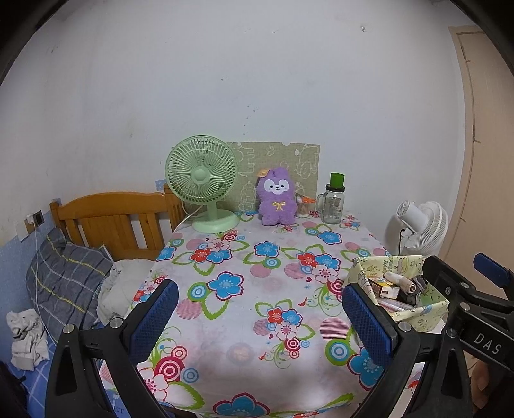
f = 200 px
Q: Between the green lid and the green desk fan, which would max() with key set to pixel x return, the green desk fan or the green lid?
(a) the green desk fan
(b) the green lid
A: (b) the green lid
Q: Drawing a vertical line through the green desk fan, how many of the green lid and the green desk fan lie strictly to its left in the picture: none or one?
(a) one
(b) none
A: (b) none
